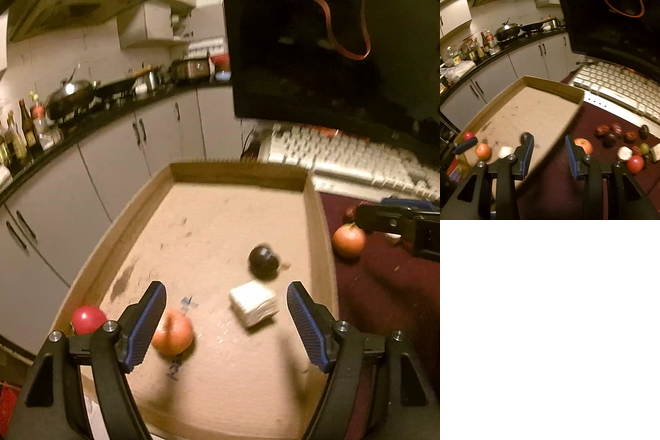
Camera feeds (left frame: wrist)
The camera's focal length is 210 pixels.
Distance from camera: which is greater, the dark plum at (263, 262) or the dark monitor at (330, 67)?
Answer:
dark monitor
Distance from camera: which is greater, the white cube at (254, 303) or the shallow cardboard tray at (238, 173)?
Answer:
shallow cardboard tray
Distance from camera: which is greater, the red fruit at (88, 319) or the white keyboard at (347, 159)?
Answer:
white keyboard
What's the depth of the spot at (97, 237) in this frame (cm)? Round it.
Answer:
85
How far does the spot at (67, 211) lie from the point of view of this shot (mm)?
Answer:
668
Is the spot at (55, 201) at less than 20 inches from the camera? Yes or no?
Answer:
no
